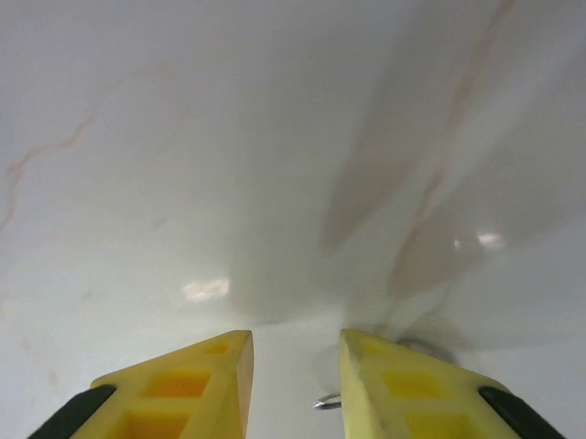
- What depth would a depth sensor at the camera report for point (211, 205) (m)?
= 0.089
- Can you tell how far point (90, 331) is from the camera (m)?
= 0.113
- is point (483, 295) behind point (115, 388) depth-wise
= yes
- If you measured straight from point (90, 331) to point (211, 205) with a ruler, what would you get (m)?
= 0.064
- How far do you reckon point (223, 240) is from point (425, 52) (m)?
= 0.062
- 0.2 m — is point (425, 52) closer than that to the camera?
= yes
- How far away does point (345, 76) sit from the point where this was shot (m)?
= 0.073
